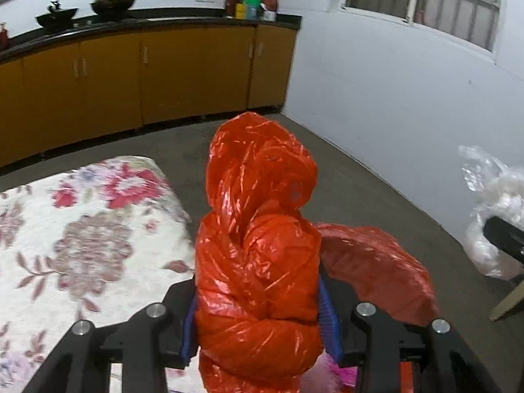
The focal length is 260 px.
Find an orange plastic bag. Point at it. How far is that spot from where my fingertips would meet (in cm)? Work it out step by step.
Where the fingertips would meet: at (261, 265), depth: about 13.1 cm
Orange plastic bag: at (257, 252), depth: about 9.3 cm
Forward = object depth - fingertip depth = 9.3 - 13.1 = -3.8 cm
Right of the fingertips: about -0.1 cm
Down from the fingertips: about -1.5 cm
Straight-line distance = sqrt(forward^2 + right^2 + down^2) = sqrt((-3.8)^2 + (-0.1)^2 + (-1.5)^2) = 4.1 cm
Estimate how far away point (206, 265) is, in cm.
9.1
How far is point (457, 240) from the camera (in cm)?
115.3
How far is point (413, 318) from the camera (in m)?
0.311
